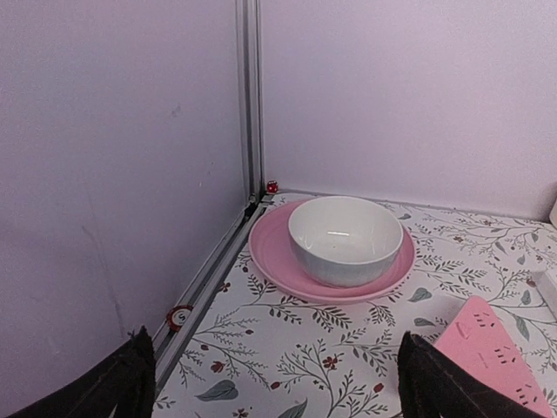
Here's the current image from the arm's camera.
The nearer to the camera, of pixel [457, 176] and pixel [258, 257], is pixel [258, 257].
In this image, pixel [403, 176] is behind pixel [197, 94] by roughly 143 mm.
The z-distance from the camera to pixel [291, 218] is 300 mm.
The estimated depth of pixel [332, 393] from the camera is 200 mm.
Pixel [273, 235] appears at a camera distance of 355 mm.
